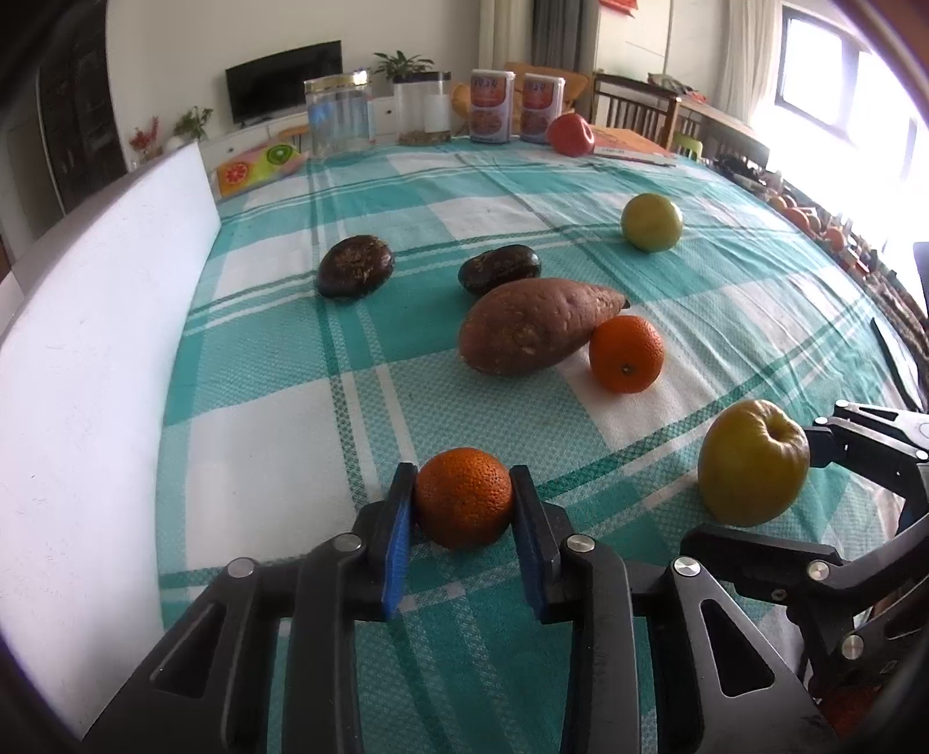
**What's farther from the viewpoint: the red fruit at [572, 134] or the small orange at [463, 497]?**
The red fruit

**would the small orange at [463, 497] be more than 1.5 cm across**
Yes

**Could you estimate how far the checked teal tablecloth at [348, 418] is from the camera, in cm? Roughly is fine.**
14 cm

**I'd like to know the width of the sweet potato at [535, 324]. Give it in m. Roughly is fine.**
0.04 m

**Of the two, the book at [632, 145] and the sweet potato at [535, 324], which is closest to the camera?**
The sweet potato

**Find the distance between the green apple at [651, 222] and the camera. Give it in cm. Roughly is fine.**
22 cm

